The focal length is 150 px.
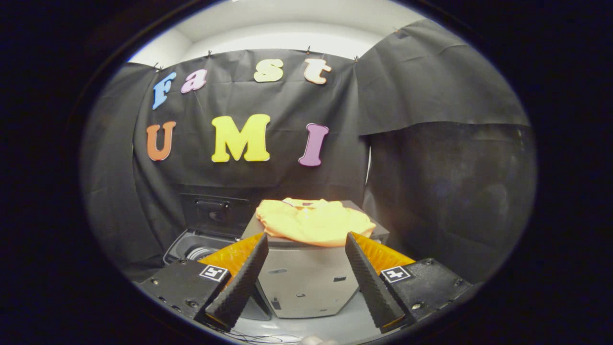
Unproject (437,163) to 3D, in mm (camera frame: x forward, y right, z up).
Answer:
(444, 487, 50)

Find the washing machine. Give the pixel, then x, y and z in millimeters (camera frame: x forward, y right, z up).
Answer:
[201, 240], at (521, -514, -356)

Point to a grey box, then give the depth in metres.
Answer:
(307,282), 0.344 metres

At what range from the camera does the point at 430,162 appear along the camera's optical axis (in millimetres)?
475

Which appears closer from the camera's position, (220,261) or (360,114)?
(220,261)

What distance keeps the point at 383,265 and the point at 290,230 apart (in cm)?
27.9

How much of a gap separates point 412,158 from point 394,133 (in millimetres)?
182

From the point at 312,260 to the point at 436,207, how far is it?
51.2cm

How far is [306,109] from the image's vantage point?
85.3cm

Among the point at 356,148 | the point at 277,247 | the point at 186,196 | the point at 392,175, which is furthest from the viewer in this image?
the point at 356,148

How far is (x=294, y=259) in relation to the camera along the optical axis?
0.322m

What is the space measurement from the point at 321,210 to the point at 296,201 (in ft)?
0.441

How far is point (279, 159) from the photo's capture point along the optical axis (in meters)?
0.874

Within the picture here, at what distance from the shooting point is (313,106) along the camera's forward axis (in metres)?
0.857

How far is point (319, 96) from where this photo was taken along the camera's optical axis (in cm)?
84.9

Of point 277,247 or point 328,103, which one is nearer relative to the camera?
point 277,247

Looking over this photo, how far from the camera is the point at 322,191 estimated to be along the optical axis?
948 mm

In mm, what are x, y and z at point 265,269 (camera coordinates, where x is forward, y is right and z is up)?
(320, -120, -289)

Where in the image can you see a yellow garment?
(313, 221)

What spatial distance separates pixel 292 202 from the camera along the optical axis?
51.8 centimetres
